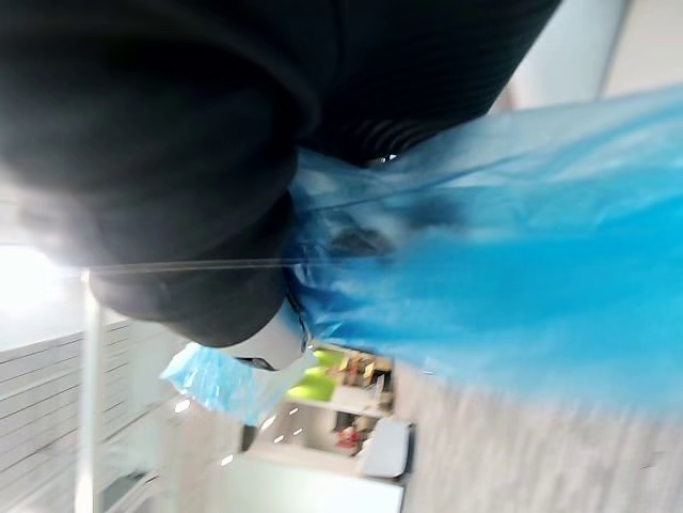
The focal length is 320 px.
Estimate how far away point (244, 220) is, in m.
0.07
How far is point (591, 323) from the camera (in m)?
0.08
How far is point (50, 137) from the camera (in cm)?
4.5
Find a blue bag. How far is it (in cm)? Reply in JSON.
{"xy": [506, 257], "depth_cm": 7.8}
